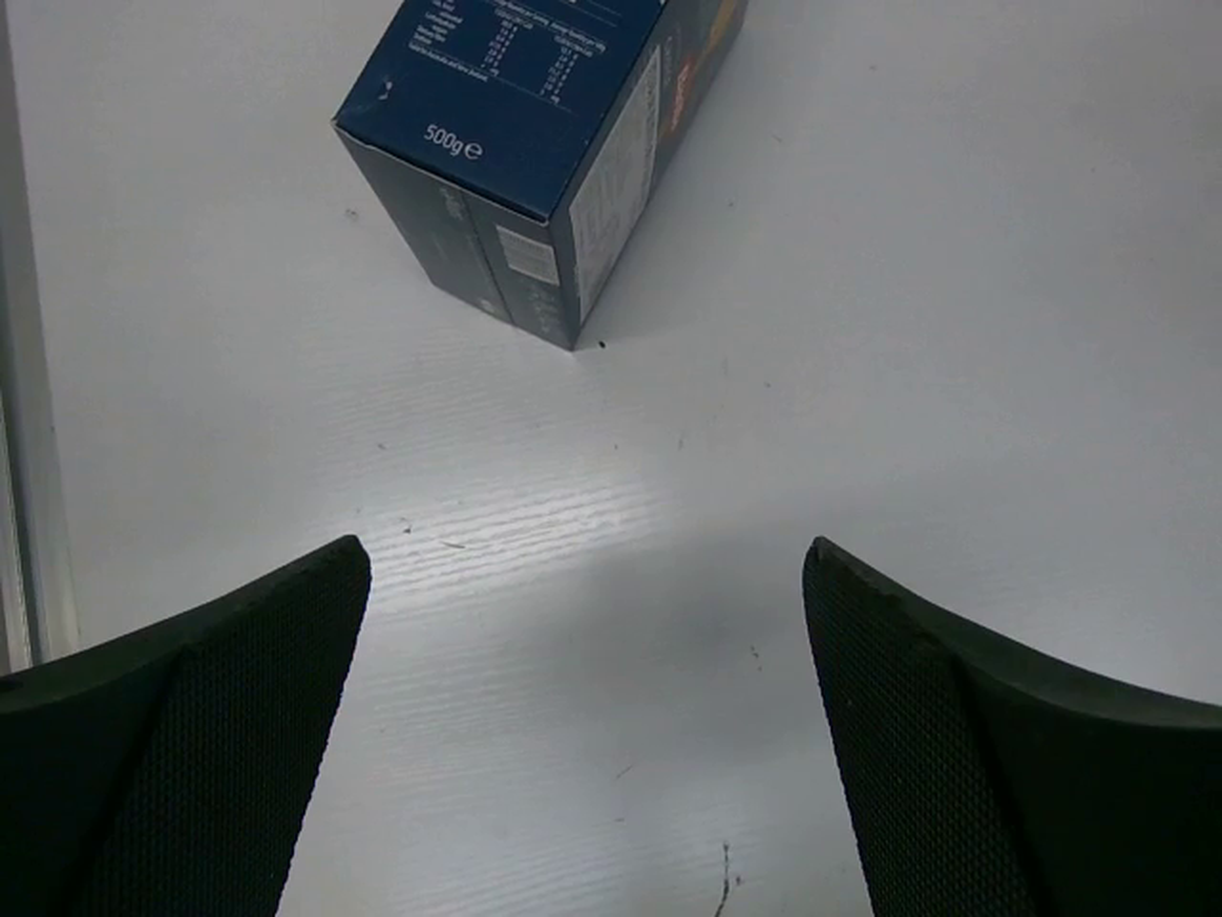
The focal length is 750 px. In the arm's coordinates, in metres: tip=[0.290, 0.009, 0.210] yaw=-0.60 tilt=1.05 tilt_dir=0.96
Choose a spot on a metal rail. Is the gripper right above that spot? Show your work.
Metal rail: at (29, 516)
Going straight down, the gripper lands at: (592, 574)
Offset right in the picture ~ -0.270 m
Offset up in the picture ~ 0.023 m
Picture right, in the arm's axes = (cos(yaw), sin(yaw)) = (cos(-0.60), sin(-0.60)) = (0.825, -0.565)
Picture up, in the arm's axes = (-sin(yaw), cos(yaw)) = (0.565, 0.825)
Move = offset right * picture right + offset up * picture up = -0.270 * (0.825, -0.565) + 0.023 * (0.565, 0.825) = (-0.210, 0.172) m
Target = tip + move = (0.290, 0.009) + (-0.210, 0.172) = (0.080, 0.181) m
Distance to move = sqrt((-0.210)**2 + 0.172**2) = 0.271 m
Lined up (within 0.02 m)? 0.271 >= 0.02, so no
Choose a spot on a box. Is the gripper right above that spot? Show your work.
Box: at (516, 144)
Going straight down, the gripper lands at: (592, 574)
Offset right in the picture ~ -0.024 m
Offset up in the picture ~ 0.125 m
Picture right, in the arm's axes = (cos(yaw), sin(yaw)) = (cos(-0.60), sin(-0.60)) = (0.825, -0.565)
Picture up, in the arm's axes = (-sin(yaw), cos(yaw)) = (0.565, 0.825)
Move = offset right * picture right + offset up * picture up = -0.024 * (0.825, -0.565) + 0.125 * (0.565, 0.825) = (0.051, 0.117) m
Target = tip + move = (0.290, 0.009) + (0.051, 0.117) = (0.341, 0.126) m
Distance to move = sqrt(0.051**2 + 0.117**2) = 0.128 m
Lined up (within 0.02 m)? 0.128 >= 0.02, so no
